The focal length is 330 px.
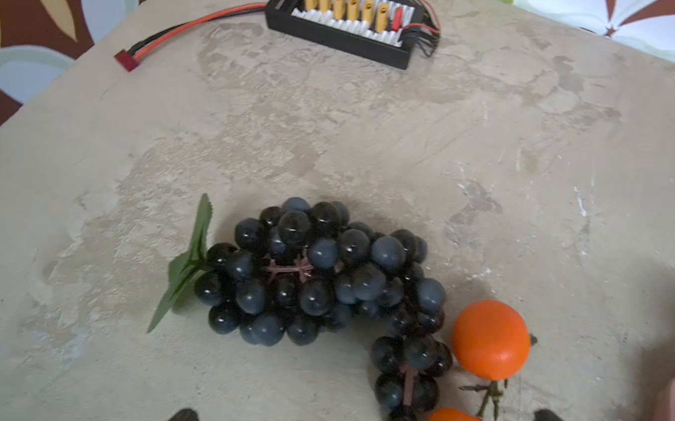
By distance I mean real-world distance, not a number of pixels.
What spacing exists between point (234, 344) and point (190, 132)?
16.1 centimetres

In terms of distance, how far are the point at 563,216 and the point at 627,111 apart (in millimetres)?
143

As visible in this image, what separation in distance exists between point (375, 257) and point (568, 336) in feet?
0.48

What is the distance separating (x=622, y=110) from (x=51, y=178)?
18.71 inches

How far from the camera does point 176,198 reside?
0.25m

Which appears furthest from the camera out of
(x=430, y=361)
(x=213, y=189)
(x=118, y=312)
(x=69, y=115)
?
(x=69, y=115)

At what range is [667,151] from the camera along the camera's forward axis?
0.28 metres

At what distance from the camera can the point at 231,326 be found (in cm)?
19.1

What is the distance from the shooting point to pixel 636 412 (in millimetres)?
180

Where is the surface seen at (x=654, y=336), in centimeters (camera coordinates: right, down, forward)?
(21.4, 7.9, 20.2)

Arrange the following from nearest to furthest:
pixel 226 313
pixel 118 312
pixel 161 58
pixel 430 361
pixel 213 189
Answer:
pixel 430 361, pixel 226 313, pixel 118 312, pixel 213 189, pixel 161 58

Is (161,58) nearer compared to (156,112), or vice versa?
(156,112)

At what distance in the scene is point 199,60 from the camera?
1.039ft

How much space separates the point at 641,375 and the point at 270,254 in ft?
0.80

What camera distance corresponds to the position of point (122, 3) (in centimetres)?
39.2

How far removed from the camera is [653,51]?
0.37 m

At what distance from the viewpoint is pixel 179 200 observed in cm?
24.9

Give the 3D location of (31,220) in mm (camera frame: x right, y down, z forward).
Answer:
(-202, 8, 241)

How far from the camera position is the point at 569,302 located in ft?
0.70

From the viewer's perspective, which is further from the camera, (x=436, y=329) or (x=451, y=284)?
(x=451, y=284)

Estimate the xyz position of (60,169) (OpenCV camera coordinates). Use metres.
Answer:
(-0.197, -0.025, 0.260)

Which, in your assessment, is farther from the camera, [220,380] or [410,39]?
[410,39]

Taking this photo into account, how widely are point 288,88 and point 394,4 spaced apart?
0.13 m
